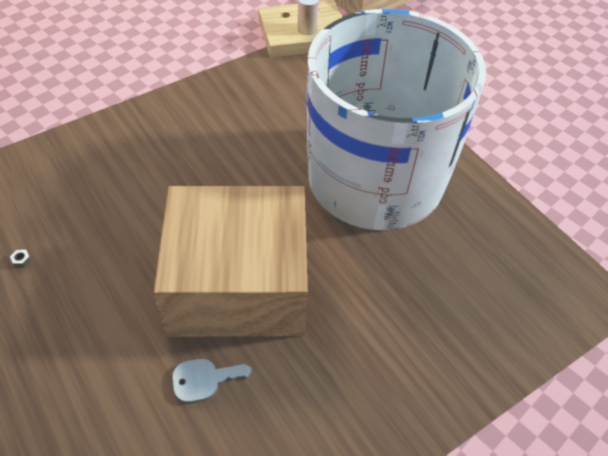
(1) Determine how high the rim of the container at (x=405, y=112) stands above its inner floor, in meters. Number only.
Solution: 0.094
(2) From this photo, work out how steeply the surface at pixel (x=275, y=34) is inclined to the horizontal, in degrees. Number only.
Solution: 0
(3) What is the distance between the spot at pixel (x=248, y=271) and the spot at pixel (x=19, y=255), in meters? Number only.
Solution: 0.155
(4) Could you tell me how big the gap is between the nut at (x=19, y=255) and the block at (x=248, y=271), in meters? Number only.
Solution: 0.088
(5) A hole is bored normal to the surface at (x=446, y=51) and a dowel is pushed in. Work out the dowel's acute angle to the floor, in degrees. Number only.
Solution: 0
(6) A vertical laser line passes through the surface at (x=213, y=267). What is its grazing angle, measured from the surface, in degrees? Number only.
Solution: 90
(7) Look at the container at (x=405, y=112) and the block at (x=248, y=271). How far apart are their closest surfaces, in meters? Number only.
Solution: 0.023
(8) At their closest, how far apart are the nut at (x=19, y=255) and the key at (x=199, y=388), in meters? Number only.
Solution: 0.119
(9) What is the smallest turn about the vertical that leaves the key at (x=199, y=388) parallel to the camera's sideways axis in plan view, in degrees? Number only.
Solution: 12
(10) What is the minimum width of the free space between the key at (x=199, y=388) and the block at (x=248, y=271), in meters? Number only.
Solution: 0.016
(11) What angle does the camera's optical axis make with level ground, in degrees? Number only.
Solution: 53
